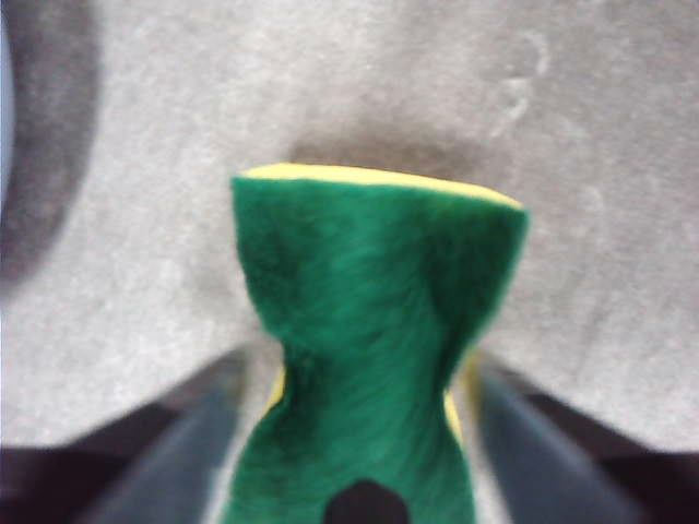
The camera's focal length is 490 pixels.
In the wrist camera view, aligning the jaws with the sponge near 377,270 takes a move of 0.004 metres to the right and 0.033 metres up.
